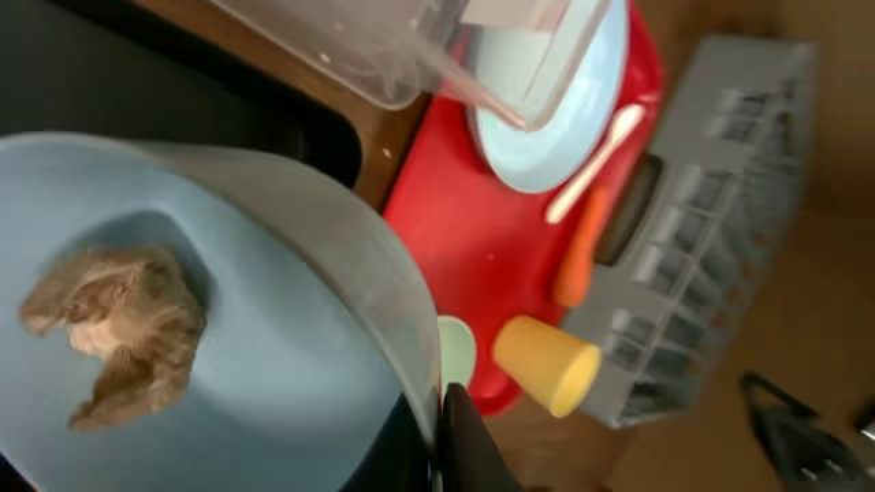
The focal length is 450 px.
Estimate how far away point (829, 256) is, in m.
0.924
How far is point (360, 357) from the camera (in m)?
0.128
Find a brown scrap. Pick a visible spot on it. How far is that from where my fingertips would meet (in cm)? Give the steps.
Where the fingertips would meet: at (433, 404), depth ≈ 9.5 cm
Brown scrap: at (118, 328), depth ≈ 11.5 cm
Forward = object depth - fingertip depth = 11.5 - 9.5 = 2.0 cm
Right of the fingertips ≈ -8.3 cm
Down from the fingertips ≈ -1.2 cm
Straight-line distance = √(forward² + right² + down²) = √(2.0² + (-8.3)² + (-1.2)²) = 8.6 cm
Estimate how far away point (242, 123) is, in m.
0.213
